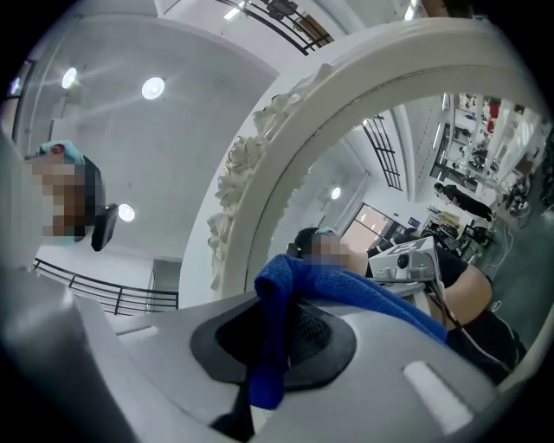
Q: So which is further, the spot at pixel [255, 248] or the cloth at [281, 294]? Tell me briefly.
A: The spot at pixel [255, 248] is more distant.
Q: Distance of the spot at pixel [241, 257] from the lens? Tell me briefly.
A: Depth: 15.7 cm.
Q: Estimate the distance between the camera and the spot at pixel [232, 202]. Tell me briefly.
A: About 15.5 cm.
Q: how far away is the spot at pixel [347, 115] from the camera in this shot
Tell me briefly.
A: Close to 10.0 cm.
